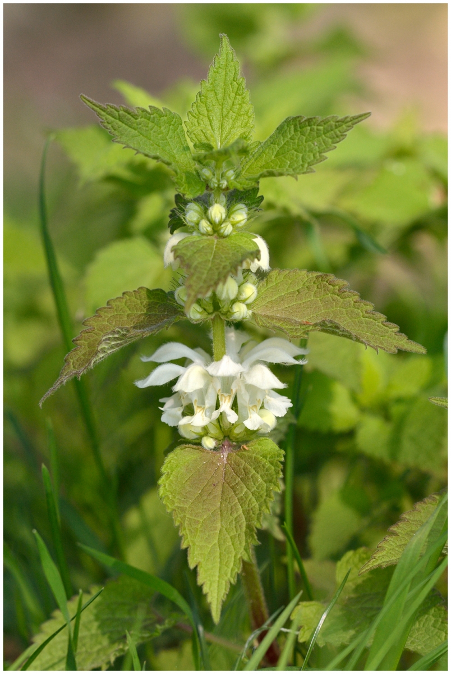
[request] Given the thin green grass stem near (69, 344) and the green leaf near (219, 506), return the one closer to the camera.
[reply] The green leaf.
[request] Please compute the straight-line distance between the thin green grass stem near (69, 344) and the green leaf near (219, 506). Answer in centimeters. Roughly is fine.
[reply] Approximately 9 centimetres.
[request] How far does the surface at (201, 441) lie from the point of view of this shot, in centimeters? Roughly is fine.
[reply] Approximately 22 centimetres.
